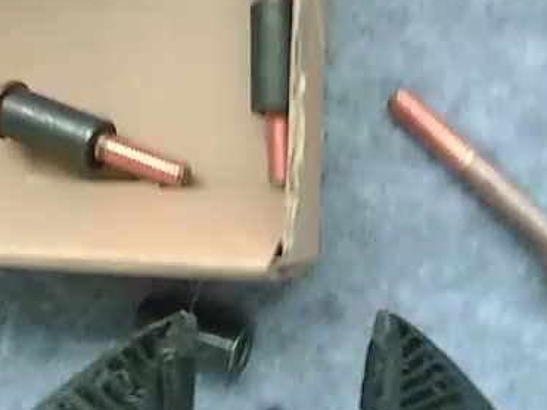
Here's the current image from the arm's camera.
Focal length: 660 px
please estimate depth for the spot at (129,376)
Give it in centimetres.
around 10.5 centimetres
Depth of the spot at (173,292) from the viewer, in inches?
around 8.5 inches
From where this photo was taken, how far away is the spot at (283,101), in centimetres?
around 19.1 centimetres
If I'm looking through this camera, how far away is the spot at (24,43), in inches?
around 9.2 inches
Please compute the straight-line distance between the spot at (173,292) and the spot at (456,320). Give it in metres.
around 0.088 metres
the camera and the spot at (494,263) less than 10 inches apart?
yes
